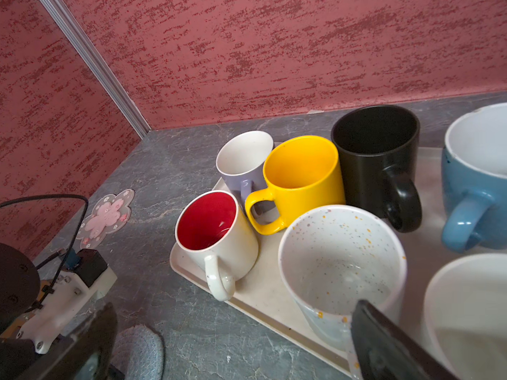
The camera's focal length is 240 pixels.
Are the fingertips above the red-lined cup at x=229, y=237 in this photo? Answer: no
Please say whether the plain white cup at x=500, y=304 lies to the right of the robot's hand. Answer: yes
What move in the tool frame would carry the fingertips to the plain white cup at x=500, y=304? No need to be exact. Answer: right 18 cm, down 6 cm, forward 5 cm
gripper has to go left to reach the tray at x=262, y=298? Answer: no
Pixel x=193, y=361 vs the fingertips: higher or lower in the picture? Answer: lower
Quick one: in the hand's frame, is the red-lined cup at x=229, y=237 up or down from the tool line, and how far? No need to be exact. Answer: down 8 cm
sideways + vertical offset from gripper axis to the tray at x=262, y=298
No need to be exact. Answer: right 4 cm, down 15 cm
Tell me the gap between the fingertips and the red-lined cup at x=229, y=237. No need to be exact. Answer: 17 cm
